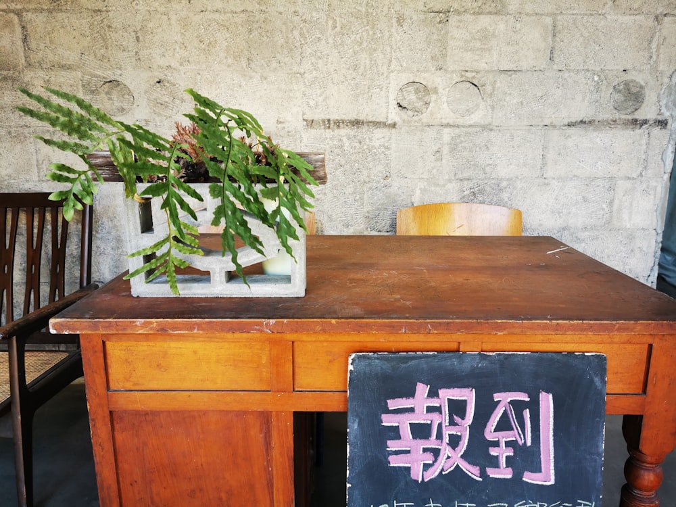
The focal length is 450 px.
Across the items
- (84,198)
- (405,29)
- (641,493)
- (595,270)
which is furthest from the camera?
(405,29)

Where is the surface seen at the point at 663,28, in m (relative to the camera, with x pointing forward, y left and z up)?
(2.20, -1.60, 1.11)

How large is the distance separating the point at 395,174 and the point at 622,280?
137 centimetres

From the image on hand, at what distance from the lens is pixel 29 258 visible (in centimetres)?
173

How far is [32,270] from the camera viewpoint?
175 centimetres

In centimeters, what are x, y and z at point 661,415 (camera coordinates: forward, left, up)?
(93, -67, -34)

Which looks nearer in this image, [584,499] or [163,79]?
[584,499]

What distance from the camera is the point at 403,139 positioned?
90.0 inches

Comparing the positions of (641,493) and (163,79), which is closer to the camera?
(641,493)

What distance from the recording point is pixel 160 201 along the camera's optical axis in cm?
90

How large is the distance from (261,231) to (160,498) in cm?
62

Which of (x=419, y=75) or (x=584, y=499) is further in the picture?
(x=419, y=75)

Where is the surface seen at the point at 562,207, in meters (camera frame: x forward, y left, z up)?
(2.37, -1.20, 0.24)

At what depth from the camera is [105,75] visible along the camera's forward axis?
2.20 m

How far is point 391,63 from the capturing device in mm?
2205

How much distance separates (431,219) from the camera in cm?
200

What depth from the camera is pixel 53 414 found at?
2018 millimetres

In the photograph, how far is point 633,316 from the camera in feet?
2.88

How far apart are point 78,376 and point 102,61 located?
60.5 inches

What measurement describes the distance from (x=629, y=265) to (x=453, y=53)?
148 centimetres

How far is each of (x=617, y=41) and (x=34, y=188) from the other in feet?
9.91

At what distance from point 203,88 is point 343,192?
0.87 m

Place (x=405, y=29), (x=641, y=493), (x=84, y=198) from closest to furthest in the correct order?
1. (x=84, y=198)
2. (x=641, y=493)
3. (x=405, y=29)
